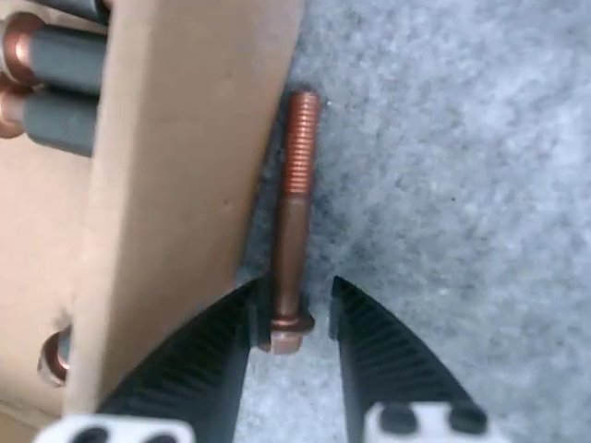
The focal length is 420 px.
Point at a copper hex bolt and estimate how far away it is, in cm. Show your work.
Location: (292, 322)
Endpoints: (290, 352), (299, 91)
Apparent size = √((299 − 290)² + (352 − 91)²) = 261 px
True size ≈ 7.3 cm
Depth = focal length × true size ÷ apparent size = 420 × 7.3 ÷ 261 = 11.7 cm
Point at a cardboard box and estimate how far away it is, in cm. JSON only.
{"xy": [122, 242], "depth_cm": 6.8}
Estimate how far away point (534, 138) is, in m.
0.108
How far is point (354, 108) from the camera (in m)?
0.118
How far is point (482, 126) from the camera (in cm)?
11.0
